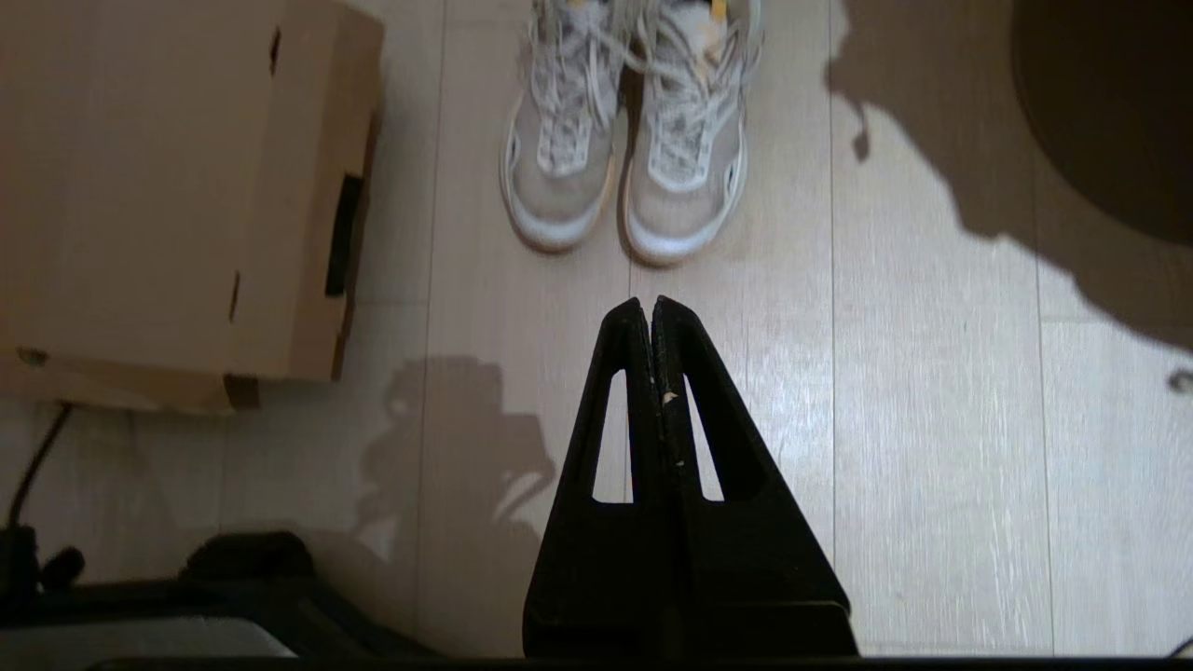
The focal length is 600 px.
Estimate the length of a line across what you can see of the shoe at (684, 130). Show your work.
Actual span ≈ 10.2 cm
Edge pixels: (639, 126), (745, 136)
Apparent span = √((745 - 639)² + (136 - 126)²) = 106 px
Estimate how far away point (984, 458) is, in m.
0.585
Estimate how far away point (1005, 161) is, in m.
0.603
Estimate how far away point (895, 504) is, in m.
0.585
